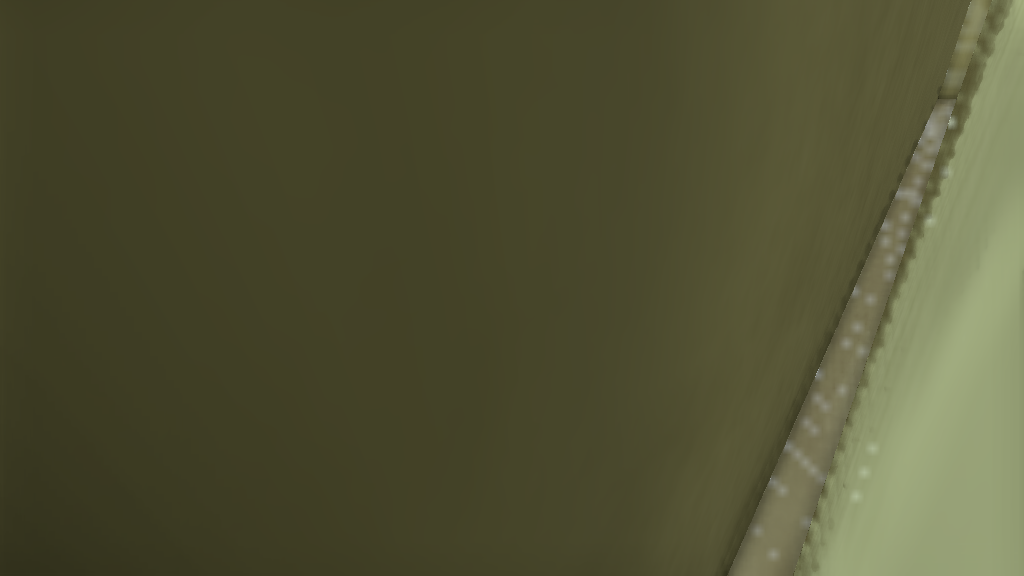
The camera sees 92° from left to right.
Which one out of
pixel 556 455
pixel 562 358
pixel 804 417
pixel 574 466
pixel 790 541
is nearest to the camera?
pixel 562 358

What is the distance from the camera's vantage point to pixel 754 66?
1.156 ft

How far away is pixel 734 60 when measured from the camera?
319 mm

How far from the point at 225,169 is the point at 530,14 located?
111mm

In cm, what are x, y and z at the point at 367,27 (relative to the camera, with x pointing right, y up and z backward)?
(-3.6, 6.4, -12.2)

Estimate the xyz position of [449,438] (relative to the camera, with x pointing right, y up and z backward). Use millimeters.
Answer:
(-25, -59, -194)

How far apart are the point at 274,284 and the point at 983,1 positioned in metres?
5.86

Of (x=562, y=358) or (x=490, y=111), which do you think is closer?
(x=490, y=111)

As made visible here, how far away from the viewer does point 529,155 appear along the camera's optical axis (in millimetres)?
184

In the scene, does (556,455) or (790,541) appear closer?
(556,455)

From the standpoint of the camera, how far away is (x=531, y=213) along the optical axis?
7.67 inches

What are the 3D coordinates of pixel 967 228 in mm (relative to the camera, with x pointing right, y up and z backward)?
(145, 19, -157)

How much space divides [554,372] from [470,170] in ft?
0.40

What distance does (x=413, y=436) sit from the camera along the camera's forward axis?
0.18m

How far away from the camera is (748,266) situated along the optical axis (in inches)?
20.01

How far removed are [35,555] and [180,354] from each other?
46mm

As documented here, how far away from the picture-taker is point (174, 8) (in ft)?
0.30

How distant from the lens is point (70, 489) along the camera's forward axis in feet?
0.33

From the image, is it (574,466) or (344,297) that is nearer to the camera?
(344,297)

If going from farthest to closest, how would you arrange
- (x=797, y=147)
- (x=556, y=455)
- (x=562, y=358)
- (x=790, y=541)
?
1. (x=790, y=541)
2. (x=797, y=147)
3. (x=556, y=455)
4. (x=562, y=358)

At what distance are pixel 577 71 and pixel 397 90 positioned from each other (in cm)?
8.8

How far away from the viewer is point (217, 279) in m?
0.11

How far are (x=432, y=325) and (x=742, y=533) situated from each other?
1429mm
